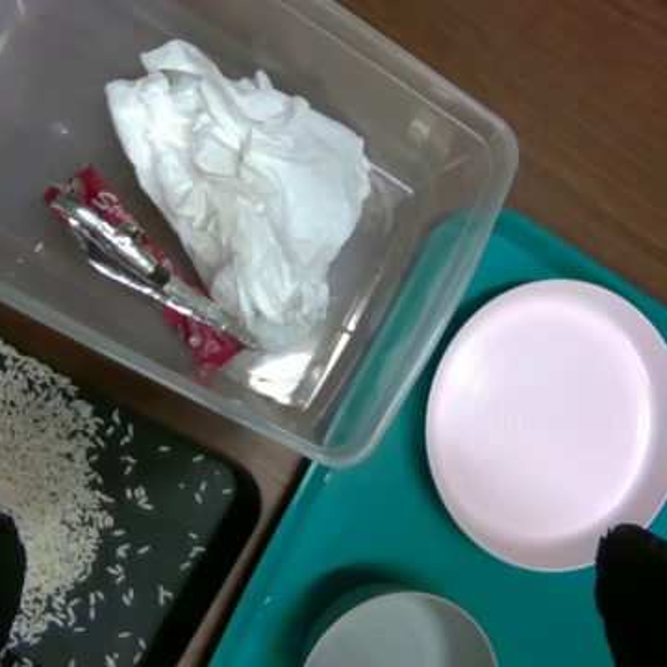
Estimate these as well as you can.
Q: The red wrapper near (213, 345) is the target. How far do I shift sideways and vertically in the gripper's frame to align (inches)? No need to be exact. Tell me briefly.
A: Move the gripper 2 inches left and 3 inches down.
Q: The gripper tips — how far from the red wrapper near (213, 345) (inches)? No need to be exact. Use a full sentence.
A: The Euclidean distance from the gripper fingertips to the red wrapper near (213, 345) is 10 inches.
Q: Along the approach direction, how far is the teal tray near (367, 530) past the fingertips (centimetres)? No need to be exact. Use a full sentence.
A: The forward offset of the teal tray near (367, 530) from the gripper's fingertips along the tool axis is 21 centimetres.
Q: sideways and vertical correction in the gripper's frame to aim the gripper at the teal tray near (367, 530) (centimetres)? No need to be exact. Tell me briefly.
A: Shift 3 centimetres right and 20 centimetres down.
